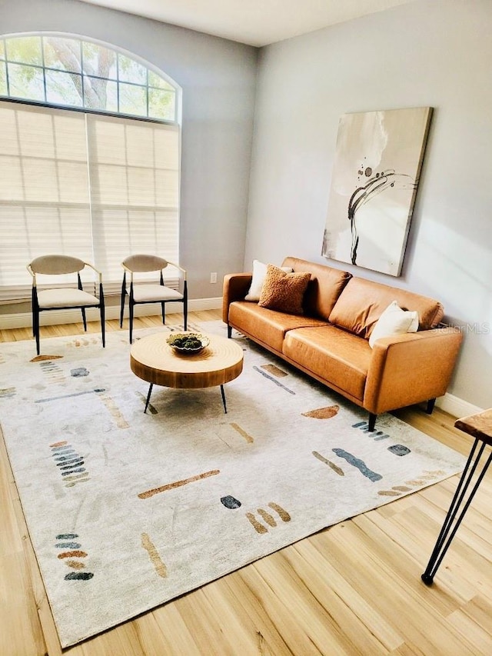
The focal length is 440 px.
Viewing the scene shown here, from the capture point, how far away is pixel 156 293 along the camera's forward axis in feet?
13.1

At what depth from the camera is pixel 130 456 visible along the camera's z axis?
2.40 metres

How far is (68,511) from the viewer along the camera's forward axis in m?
1.98

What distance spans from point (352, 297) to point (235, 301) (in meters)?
1.11

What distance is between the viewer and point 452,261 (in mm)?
3070

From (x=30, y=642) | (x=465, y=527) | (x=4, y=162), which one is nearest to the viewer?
(x=30, y=642)

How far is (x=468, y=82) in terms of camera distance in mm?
2840

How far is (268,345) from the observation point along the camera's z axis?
3.68 meters

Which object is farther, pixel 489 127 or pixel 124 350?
pixel 124 350

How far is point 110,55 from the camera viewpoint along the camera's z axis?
13.3 ft

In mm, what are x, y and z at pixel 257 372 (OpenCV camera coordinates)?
(96, 360, 3576)

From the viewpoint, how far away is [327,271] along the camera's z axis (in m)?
3.86

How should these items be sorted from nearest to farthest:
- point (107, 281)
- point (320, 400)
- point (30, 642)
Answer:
point (30, 642) → point (320, 400) → point (107, 281)

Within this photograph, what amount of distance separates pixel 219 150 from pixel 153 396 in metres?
2.95

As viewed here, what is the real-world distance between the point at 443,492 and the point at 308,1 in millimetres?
3472

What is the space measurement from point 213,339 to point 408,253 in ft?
5.31

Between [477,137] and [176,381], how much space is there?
2.44 metres

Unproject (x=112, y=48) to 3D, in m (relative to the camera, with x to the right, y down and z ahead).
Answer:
(-1.21, -2.53, 4.00)

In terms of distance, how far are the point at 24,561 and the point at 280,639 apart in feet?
3.36

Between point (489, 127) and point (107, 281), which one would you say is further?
point (107, 281)

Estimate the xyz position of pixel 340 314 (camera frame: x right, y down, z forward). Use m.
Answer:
(0.77, -0.11, 3.60)

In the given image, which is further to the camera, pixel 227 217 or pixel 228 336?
pixel 227 217

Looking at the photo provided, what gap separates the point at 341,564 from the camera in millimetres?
1824
